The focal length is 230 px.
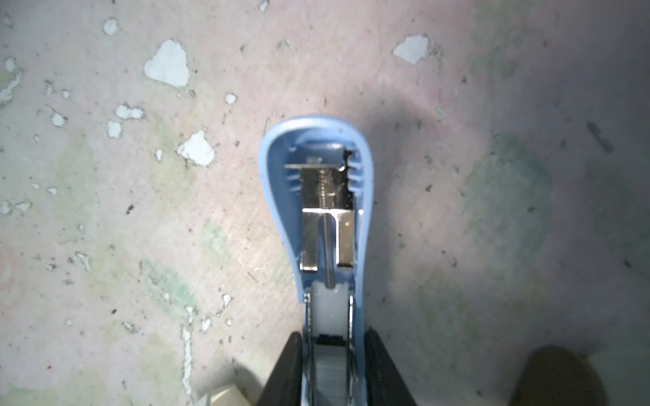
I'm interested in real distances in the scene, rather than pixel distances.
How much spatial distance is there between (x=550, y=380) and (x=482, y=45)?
0.113 meters

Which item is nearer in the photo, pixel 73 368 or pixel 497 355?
pixel 497 355

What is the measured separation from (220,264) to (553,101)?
0.468ft

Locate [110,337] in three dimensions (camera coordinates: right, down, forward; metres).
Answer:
(-0.110, 0.059, 0.115)

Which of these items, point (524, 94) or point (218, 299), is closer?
point (524, 94)

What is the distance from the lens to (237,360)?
10.6 cm

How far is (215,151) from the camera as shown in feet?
0.323

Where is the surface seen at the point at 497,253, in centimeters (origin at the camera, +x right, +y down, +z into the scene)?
(6.4, 1.5, 8.8)

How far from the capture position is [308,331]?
90 millimetres

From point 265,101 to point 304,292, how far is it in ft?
0.242

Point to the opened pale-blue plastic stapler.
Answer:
[317, 218]

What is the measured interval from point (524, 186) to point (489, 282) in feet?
0.119

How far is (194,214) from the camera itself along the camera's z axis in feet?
0.336

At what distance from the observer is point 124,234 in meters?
0.108

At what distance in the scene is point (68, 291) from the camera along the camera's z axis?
0.115 metres

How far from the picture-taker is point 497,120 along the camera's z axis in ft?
0.274

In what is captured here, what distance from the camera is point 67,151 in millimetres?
108
